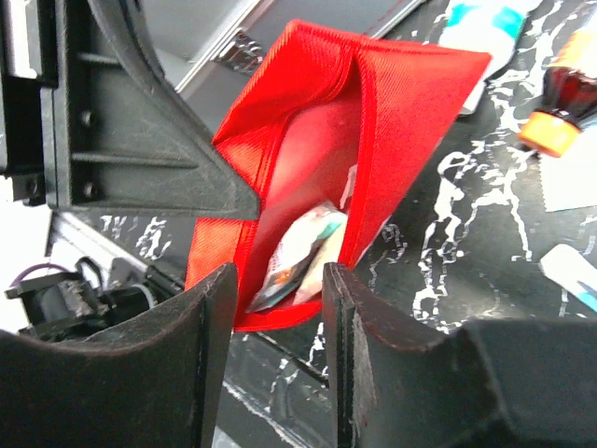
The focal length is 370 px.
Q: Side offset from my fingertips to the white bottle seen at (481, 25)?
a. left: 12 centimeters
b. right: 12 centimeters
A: b
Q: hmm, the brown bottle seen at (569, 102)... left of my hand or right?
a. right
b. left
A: a
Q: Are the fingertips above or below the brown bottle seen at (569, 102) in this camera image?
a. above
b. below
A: b
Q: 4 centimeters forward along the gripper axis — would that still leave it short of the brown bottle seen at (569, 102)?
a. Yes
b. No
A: a
